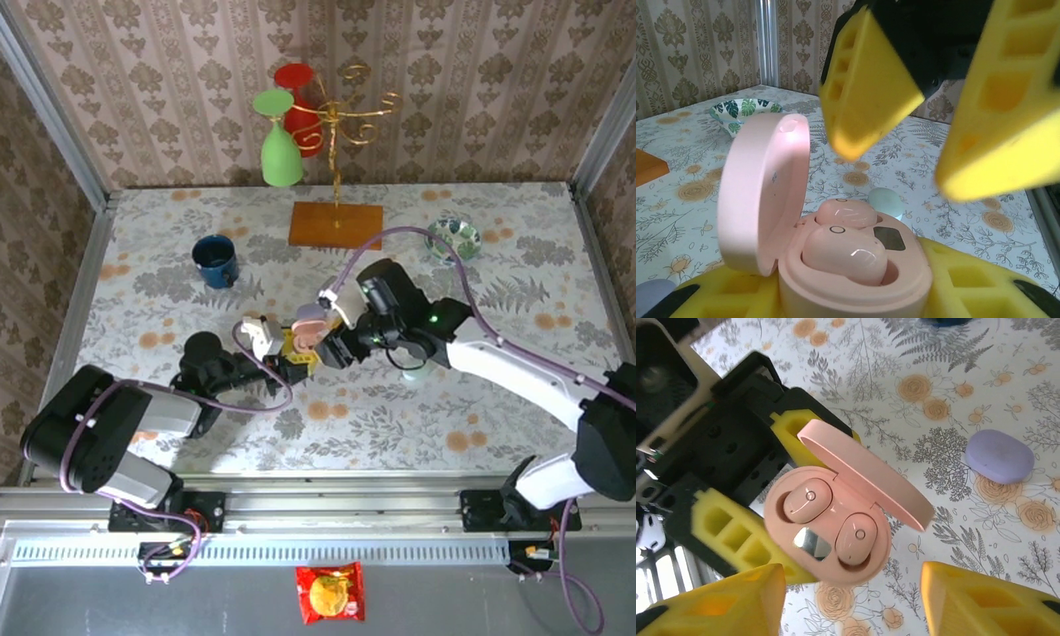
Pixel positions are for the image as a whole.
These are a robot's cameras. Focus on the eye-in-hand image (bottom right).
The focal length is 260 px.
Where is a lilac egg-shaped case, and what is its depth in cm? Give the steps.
Pixel: (999, 456)
Opposite edges: (988, 479), (1010, 436)
Span in the image = sqrt((1010 - 988)**2 + (479 - 436)**2) = 48 px
Real span ~ 4.4 cm
Distance from the camera = focal length * real span / span in the image = 260 * 4.4 / 48 = 23.8 cm
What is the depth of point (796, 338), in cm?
40.1
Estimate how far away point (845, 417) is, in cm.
32.5
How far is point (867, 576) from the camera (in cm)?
10.8
